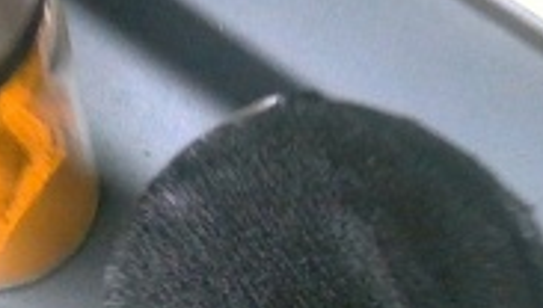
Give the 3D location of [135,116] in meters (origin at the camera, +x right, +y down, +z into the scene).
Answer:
(-0.048, -0.013, 0.226)

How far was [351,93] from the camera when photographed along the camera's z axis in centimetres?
24.3

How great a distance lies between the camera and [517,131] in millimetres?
246

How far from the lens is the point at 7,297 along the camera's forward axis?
0.193 m

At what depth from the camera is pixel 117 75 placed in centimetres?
23.2

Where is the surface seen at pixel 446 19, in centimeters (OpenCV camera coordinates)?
(6.7, -5.1, 26.4)

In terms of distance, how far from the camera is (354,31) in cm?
25.5

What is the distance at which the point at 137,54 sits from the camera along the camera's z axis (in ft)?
0.779

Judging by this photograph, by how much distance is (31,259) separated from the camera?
0.567 ft

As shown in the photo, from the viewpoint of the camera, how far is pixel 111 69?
0.233 metres

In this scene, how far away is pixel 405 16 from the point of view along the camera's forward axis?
262 millimetres
